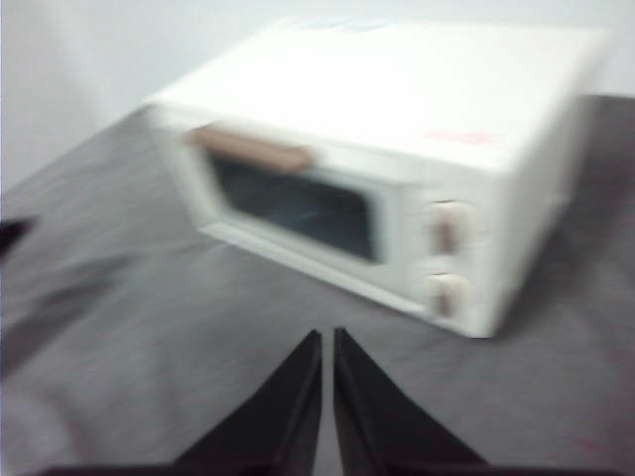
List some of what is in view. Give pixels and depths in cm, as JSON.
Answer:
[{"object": "oven", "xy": [387, 168], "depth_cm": 31.2}]

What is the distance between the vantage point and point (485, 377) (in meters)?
0.38

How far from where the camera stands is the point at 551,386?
36.6 centimetres

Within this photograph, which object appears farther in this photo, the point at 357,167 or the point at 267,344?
the point at 267,344

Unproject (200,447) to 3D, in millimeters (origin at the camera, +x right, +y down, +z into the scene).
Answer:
(-20, 33, 71)

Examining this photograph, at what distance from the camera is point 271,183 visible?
1.411 feet

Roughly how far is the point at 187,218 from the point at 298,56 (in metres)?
0.29

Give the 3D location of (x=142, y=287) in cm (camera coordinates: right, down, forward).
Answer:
(-22.1, 6.1, 54.3)

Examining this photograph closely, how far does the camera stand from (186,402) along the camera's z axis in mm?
418

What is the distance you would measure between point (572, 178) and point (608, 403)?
0.29 m

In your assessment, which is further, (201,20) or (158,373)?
(201,20)

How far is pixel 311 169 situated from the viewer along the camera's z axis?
0.36 metres

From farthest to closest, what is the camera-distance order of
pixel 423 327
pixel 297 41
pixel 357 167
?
1. pixel 297 41
2. pixel 423 327
3. pixel 357 167

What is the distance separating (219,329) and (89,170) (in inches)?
18.91

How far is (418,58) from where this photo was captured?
1.291 ft

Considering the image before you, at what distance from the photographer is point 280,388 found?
89 millimetres

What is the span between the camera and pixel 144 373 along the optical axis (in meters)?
0.45

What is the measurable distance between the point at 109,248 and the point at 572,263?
563 mm
